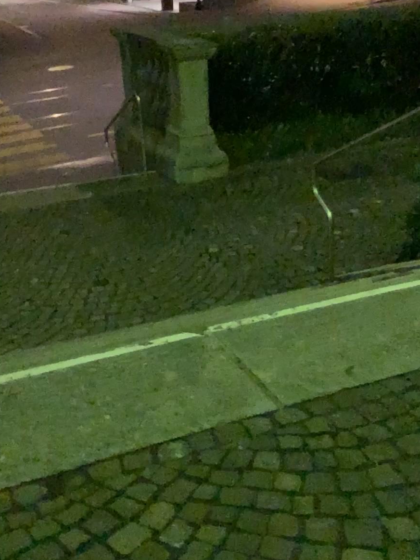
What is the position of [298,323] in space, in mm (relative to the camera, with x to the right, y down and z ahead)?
(366, 183, 3186)

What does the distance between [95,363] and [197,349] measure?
1.29 ft

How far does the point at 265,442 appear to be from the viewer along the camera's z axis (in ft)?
8.03

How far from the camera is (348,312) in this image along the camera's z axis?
10.7 feet

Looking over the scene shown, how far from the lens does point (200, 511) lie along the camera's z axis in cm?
215

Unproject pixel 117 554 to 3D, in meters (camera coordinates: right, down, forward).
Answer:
(-0.24, 0.71, 2.00)

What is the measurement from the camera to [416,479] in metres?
2.23

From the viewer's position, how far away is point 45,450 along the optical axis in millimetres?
2456

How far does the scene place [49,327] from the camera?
16.3 ft

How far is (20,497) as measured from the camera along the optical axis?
225cm

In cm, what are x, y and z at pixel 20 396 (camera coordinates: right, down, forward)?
(-68, 42, 278)

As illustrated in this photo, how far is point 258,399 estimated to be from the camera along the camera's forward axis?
267 centimetres

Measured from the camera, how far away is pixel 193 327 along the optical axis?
321 centimetres
